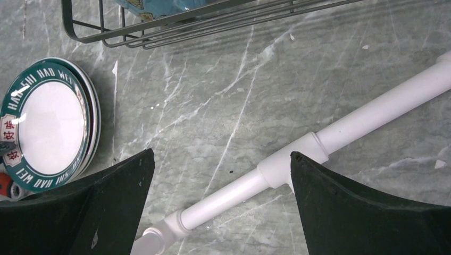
Compute the lateral displacement of the white pipe seen at x=429, y=83 from the center of the fingertips. Measure in meters. A rough figure will do. Leave out the unit. Positive means left.
Answer:
-0.18
Determine whether the dish rack seen at x=226, y=15 is within 0.1 m of the end-effector fingertips.
Answer:
Nope.
What advance is still needed to bring the fingertips level with the white pipe seen at x=429, y=83, in meters? A rough figure will do. Leave out the unit.
Answer:
0.08
